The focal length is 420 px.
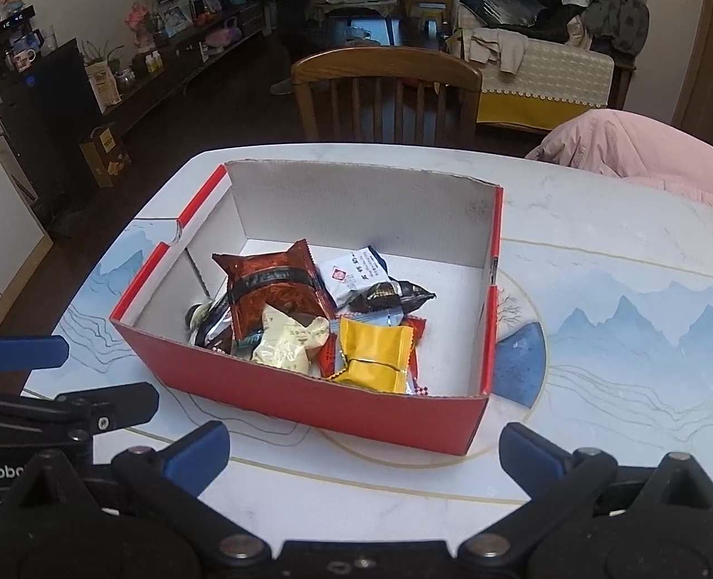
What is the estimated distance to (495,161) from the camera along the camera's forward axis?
0.574 metres

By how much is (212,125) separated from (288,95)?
561 millimetres

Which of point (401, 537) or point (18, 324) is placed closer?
point (401, 537)

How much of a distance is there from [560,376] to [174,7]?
3896 mm

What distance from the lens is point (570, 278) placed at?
0.419 meters

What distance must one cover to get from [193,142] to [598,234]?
7.780 feet

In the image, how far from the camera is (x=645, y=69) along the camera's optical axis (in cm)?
148.8

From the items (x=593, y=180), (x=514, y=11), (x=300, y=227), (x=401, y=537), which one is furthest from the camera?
(x=514, y=11)

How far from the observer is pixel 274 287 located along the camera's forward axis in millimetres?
349

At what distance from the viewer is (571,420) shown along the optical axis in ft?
1.034

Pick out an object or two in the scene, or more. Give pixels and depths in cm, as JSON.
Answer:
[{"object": "dark wrapper", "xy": [389, 297], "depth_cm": 34.3}, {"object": "red cardboard box", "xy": [319, 401], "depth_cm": 27.4}, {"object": "brown foil bag", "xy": [277, 289], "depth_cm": 35.0}, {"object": "white sachet", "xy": [356, 278], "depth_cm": 41.3}, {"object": "yellow packet", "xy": [375, 356], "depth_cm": 29.6}, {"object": "cream packet", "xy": [288, 342], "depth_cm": 33.1}]

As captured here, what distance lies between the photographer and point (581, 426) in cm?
31.0

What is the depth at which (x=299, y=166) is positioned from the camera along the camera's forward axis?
403mm

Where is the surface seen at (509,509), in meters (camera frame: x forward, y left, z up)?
(0.274, -0.118, -0.167)

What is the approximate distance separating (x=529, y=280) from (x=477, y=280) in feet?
0.195

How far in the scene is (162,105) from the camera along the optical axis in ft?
8.972

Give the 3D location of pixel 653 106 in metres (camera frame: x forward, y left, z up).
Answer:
(1.605, -1.512, 0.994)
